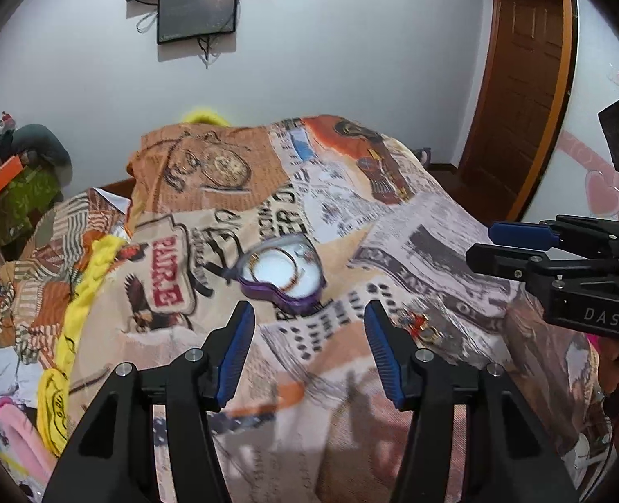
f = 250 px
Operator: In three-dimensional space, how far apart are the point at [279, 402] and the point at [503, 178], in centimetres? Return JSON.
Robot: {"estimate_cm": 207.1}
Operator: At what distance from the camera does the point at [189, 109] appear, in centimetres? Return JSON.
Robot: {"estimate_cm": 106.5}
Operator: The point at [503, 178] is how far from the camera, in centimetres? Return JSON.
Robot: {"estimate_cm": 144.0}
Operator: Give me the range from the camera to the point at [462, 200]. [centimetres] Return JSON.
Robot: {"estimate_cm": 174.4}
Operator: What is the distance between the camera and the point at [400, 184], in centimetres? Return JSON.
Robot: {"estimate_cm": 53.7}
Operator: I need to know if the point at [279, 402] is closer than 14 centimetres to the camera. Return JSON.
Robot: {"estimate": false}
